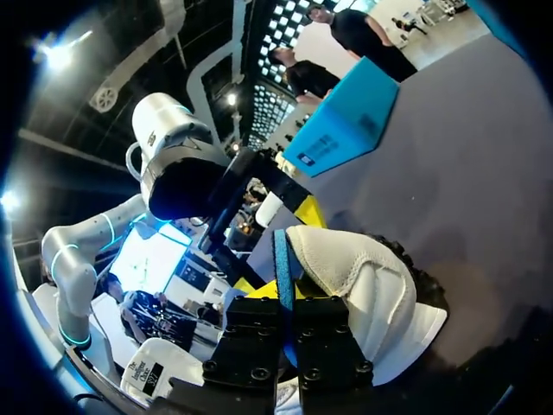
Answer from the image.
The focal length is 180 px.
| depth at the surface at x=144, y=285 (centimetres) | 130 |
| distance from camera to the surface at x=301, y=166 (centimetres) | 62 |
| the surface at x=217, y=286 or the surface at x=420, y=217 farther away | surface at x=217, y=286 |
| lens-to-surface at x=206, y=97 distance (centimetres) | 472 |
